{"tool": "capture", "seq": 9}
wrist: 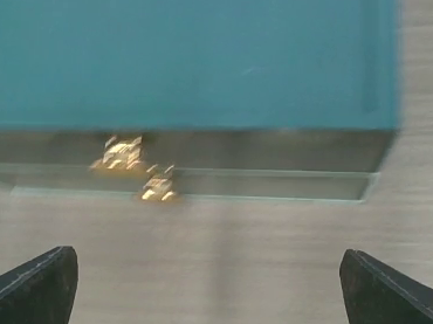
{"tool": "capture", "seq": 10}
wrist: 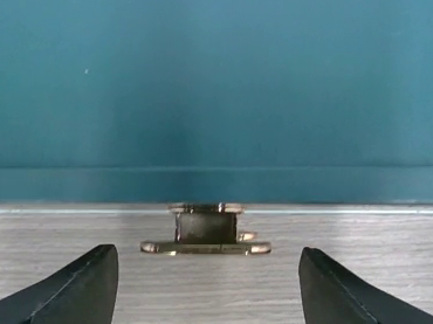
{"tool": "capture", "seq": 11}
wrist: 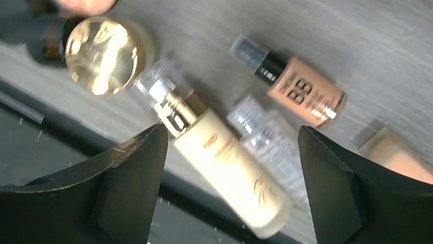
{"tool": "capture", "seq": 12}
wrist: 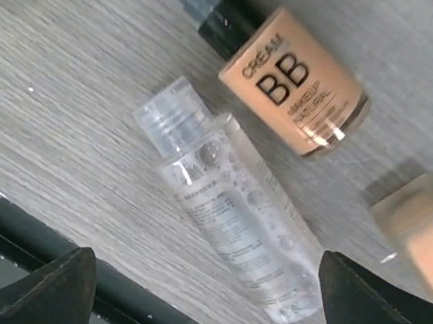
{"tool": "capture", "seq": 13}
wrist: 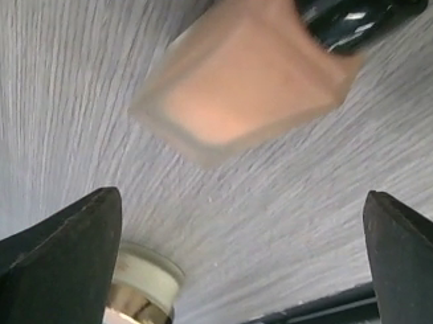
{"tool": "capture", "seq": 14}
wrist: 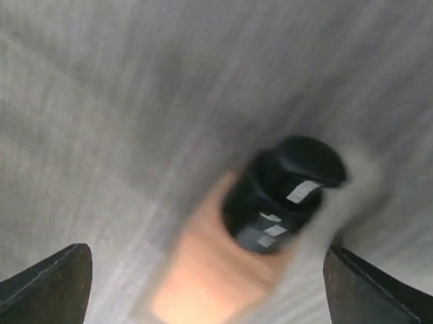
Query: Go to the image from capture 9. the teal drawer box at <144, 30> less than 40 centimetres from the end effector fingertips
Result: Yep.
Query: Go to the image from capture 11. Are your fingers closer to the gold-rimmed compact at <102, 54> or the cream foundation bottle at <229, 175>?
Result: The cream foundation bottle.
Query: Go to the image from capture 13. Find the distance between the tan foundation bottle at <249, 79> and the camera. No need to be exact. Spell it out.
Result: Twelve centimetres.
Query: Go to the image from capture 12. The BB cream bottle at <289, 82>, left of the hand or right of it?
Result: Right.
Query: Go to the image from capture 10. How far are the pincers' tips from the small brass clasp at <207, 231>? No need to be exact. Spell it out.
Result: Three centimetres.
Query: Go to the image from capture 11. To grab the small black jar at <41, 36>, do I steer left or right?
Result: Left.
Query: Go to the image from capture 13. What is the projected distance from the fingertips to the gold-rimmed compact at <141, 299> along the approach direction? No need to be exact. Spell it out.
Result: Five centimetres.
